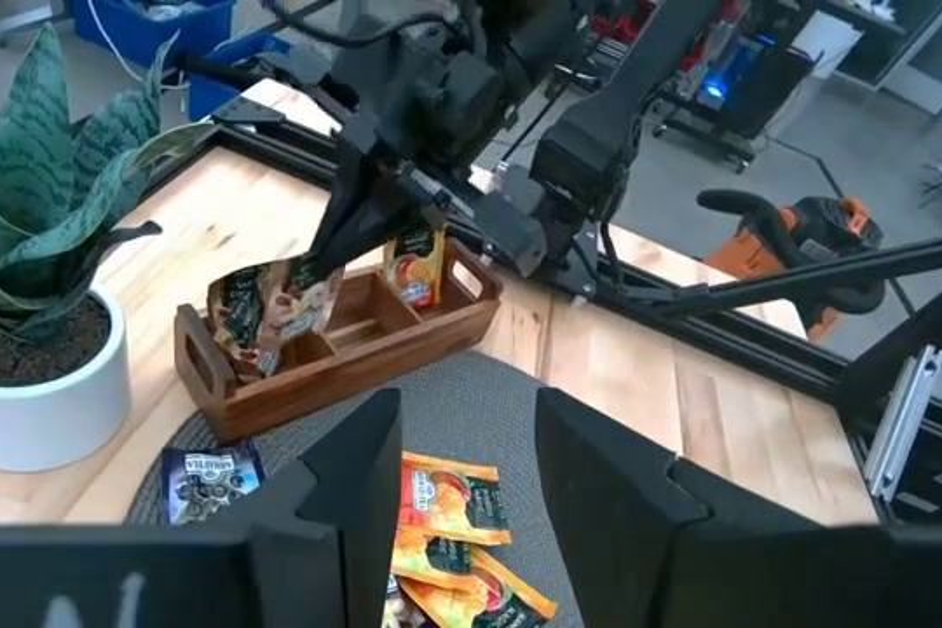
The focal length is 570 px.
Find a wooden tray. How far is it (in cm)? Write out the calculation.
Position in the image: (374, 351)
Endpoints: (182, 379), (498, 303)
Apparent size = sqrt((498 - 182)**2 + (379 - 303)**2) = 325 px
Actual size ~ 24.8 cm
Depth = focal length * actual size / apparent size = 570 * 24.8 / 325 = 43.5 cm
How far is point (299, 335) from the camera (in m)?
0.403
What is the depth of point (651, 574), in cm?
6.5
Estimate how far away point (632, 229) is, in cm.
257.4
